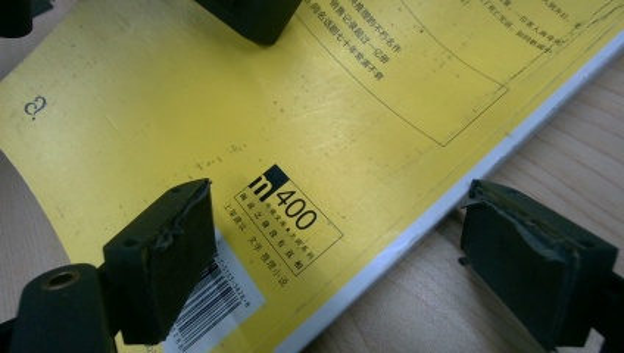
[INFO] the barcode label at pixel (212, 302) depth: 9.6 cm.
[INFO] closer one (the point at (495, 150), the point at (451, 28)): The point at (495, 150).
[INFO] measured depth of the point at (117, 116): 13.4 cm.
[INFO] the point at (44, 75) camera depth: 15.4 cm.
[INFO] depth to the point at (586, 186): 10.3 cm.
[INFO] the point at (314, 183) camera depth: 10.0 cm.
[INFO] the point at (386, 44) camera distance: 11.3 cm.
